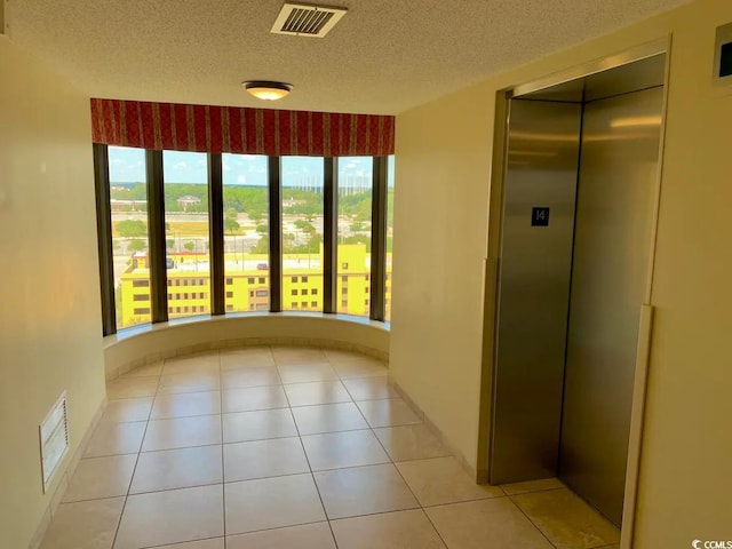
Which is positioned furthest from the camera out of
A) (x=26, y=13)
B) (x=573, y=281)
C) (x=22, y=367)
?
(x=573, y=281)

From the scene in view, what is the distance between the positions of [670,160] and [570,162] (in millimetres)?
1163

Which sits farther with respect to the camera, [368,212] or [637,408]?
[368,212]

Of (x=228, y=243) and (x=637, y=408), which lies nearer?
(x=637, y=408)

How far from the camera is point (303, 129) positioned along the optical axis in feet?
17.3

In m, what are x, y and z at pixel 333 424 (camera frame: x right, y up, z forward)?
(-0.23, -1.08, 3.86)

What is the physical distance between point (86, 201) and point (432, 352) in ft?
8.24

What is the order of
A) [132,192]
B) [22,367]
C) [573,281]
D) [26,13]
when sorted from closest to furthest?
1. [26,13]
2. [22,367]
3. [573,281]
4. [132,192]

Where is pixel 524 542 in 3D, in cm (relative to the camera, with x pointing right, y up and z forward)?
(76, -129, 259)

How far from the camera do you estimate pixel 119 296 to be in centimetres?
509

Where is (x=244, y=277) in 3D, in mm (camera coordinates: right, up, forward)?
(-1316, -31, 5828)

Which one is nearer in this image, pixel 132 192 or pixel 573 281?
pixel 573 281

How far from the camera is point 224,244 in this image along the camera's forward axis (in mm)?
5625

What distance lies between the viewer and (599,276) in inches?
110

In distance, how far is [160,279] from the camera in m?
5.40

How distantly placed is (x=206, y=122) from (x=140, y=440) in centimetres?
289

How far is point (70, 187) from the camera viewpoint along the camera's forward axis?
3.16 m

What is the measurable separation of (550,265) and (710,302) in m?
1.32

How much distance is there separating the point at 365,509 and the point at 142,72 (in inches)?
101

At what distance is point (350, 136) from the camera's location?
528cm

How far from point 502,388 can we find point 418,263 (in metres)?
1.26

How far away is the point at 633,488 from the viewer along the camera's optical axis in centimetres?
200

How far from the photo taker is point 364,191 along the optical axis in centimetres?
563
